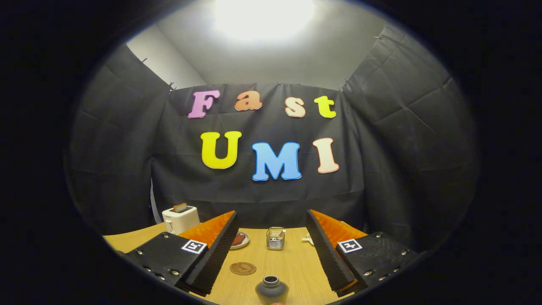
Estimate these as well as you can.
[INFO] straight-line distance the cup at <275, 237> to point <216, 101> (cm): 126.8
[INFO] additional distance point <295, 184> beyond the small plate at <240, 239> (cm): 35.3
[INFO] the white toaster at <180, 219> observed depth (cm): 47.2
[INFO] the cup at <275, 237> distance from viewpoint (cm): 47.2
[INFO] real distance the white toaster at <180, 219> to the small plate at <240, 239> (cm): 30.1
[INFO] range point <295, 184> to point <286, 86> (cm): 95.3
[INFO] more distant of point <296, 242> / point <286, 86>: point <286, 86>
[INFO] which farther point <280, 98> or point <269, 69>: point <269, 69>
